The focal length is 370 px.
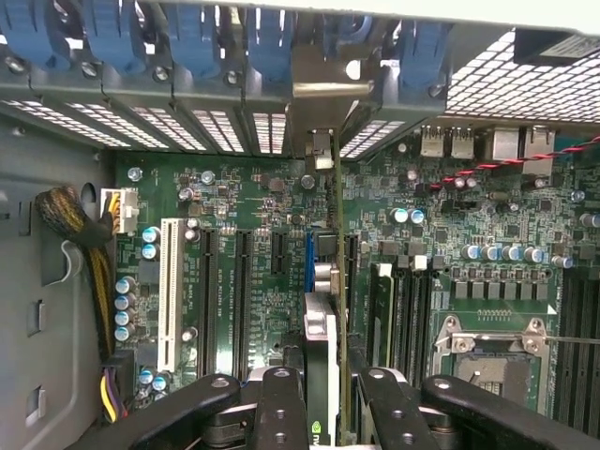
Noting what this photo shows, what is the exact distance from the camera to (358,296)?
8.83 inches

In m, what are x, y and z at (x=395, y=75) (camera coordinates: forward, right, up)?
(0.111, 0.029, 0.047)

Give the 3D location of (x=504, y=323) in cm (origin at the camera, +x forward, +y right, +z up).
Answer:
(23.1, 13.0, -6.0)

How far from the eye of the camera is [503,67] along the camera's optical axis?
0.128 meters

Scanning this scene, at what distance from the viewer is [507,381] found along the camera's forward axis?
23.1cm

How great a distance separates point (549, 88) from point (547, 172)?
0.069 m

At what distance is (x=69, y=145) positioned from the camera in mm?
174

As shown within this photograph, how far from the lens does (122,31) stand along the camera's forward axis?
92 mm

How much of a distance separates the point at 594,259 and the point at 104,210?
288 mm

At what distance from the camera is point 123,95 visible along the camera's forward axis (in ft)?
0.358

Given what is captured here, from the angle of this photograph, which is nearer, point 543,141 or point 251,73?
point 251,73

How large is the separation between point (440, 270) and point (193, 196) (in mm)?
148

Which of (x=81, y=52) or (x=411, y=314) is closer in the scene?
(x=81, y=52)

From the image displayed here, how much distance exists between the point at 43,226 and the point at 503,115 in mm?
223

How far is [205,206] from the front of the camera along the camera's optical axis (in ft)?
0.711

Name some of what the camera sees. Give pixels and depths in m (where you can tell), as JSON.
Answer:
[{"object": "blue latches", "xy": [268, 42], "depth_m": 0.095}, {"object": "green motherboard", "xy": [253, 282], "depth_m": 0.220}, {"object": "gpu", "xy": [335, 282]}]

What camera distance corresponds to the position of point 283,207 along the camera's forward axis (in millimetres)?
220

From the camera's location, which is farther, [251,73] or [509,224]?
[509,224]
